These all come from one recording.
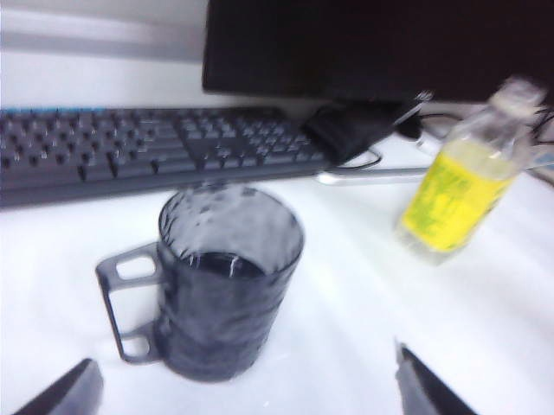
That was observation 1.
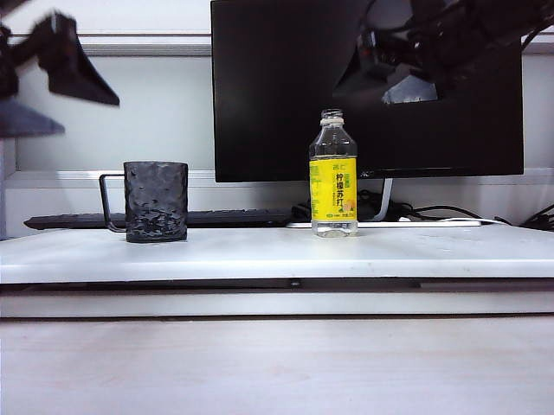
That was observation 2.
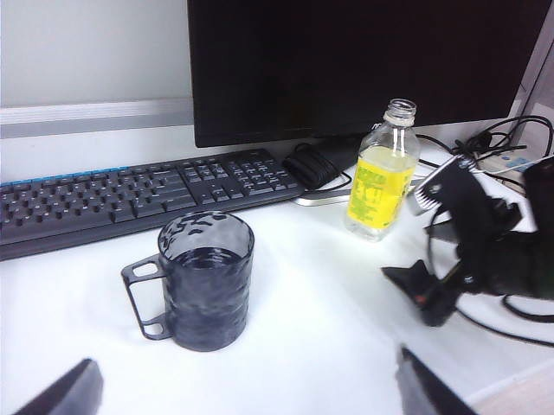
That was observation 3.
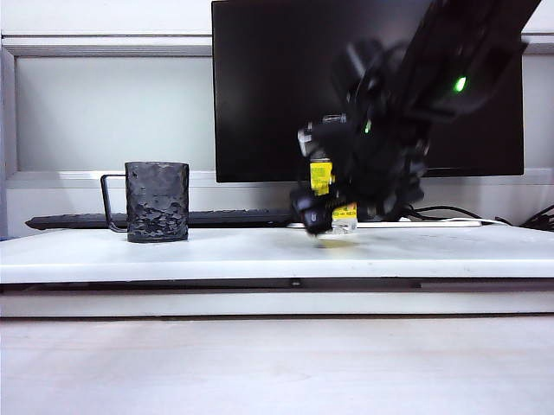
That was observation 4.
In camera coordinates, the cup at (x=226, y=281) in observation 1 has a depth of 17.7 cm.
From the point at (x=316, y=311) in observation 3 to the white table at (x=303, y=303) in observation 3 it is 1.6 cm.
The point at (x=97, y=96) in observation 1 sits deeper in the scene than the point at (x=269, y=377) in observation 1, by 16.9 cm.
